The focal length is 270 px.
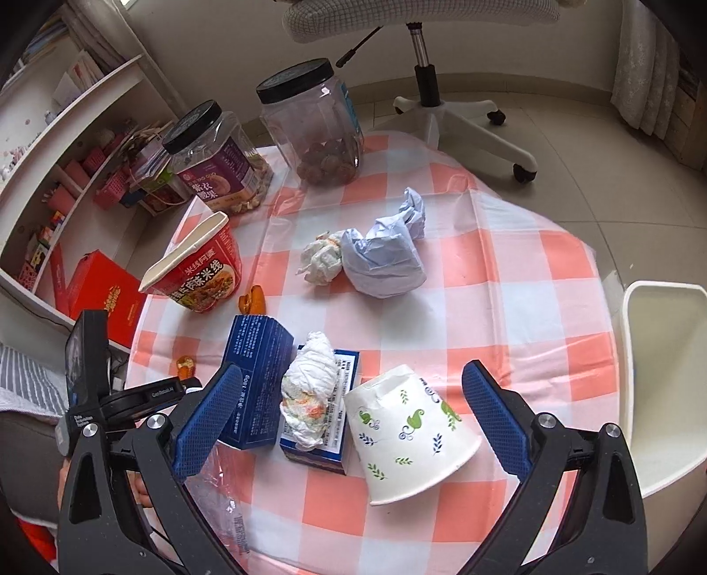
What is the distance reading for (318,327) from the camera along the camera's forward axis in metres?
0.259

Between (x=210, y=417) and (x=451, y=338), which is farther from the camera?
(x=451, y=338)

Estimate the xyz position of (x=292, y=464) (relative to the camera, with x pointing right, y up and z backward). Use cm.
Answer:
(-5.4, -15.6, -20.3)

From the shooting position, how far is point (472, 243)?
24.4 centimetres

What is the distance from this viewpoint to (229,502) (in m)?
0.190

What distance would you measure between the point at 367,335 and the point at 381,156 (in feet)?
0.829

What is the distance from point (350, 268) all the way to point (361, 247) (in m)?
0.028

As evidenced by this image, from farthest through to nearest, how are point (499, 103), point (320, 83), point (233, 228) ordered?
point (499, 103) > point (233, 228) > point (320, 83)

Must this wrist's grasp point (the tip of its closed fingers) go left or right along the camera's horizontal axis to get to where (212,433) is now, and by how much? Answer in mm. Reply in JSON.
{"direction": "left", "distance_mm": 52}

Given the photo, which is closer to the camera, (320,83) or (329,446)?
(329,446)

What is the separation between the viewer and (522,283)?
0.701 ft

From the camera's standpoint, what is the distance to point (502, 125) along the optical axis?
2.292 feet

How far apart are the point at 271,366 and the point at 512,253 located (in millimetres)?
239

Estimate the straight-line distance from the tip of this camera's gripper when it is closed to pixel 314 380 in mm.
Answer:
70

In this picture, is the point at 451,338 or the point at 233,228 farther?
the point at 233,228

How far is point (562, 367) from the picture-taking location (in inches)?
6.74

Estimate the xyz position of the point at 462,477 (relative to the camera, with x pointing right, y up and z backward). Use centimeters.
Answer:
(8.4, -14.5, -16.1)

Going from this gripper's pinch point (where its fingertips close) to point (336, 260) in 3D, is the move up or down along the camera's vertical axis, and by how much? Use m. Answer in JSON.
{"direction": "up", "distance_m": 0.064}

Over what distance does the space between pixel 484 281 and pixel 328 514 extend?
0.811 ft

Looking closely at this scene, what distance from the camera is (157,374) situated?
294mm

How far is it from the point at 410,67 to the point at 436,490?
126.3 centimetres

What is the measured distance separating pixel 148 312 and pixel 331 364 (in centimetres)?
36.7

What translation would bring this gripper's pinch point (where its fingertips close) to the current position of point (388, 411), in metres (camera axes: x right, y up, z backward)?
(0.020, -0.038, -0.026)

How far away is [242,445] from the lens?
0.555 ft

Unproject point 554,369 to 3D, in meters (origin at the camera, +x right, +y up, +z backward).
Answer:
(0.167, -0.066, -0.174)

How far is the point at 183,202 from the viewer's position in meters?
1.065

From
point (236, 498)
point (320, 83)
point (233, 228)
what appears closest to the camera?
point (236, 498)
